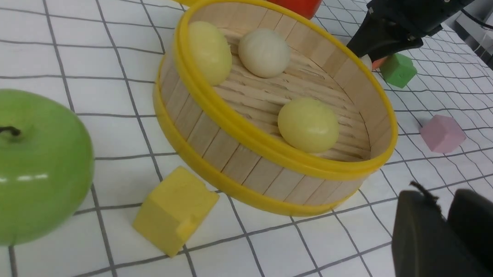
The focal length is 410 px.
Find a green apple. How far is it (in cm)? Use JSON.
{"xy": [38, 156], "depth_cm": 19.3}
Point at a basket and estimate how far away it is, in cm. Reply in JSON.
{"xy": [217, 119], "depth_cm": 28.7}
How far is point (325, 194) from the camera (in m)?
0.328
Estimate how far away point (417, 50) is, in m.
0.750
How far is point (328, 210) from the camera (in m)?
0.359
